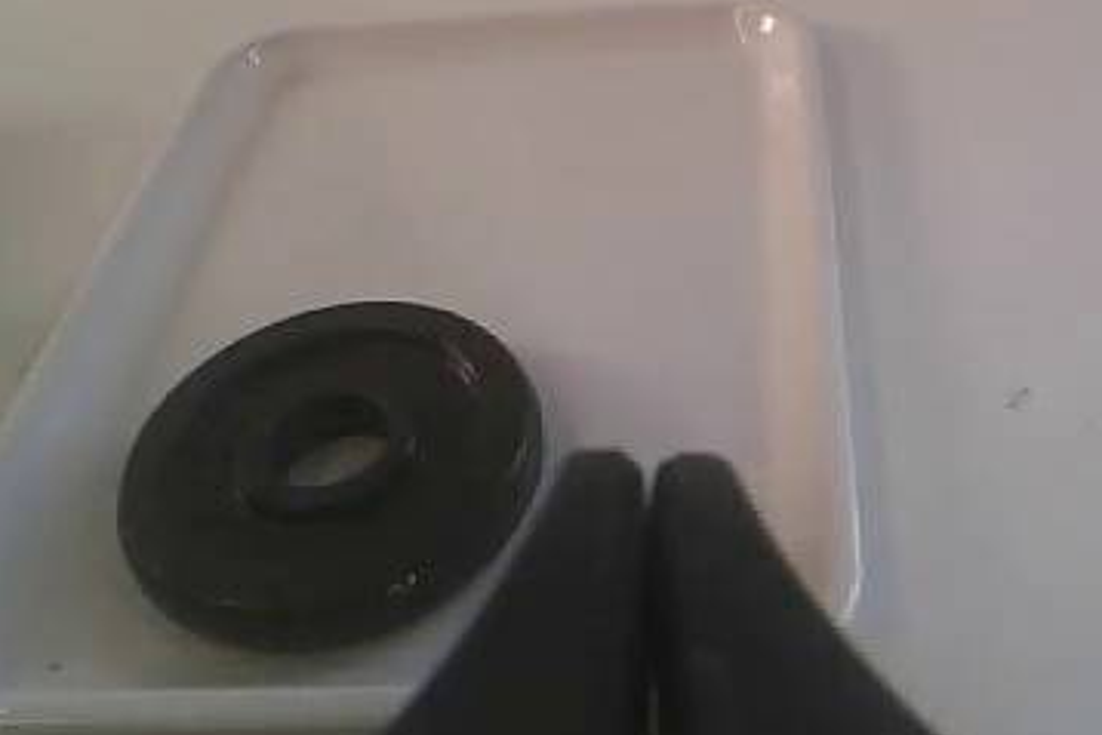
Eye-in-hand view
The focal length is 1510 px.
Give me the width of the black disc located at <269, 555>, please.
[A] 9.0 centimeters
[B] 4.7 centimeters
[A] 9.0 centimeters
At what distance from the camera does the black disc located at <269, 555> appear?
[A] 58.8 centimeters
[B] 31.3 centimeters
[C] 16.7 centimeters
[B] 31.3 centimeters
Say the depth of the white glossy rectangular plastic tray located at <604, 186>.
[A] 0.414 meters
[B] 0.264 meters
[A] 0.414 meters
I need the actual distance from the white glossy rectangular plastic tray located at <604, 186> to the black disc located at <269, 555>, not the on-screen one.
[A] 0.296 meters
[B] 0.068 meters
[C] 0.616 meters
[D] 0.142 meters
[D] 0.142 meters
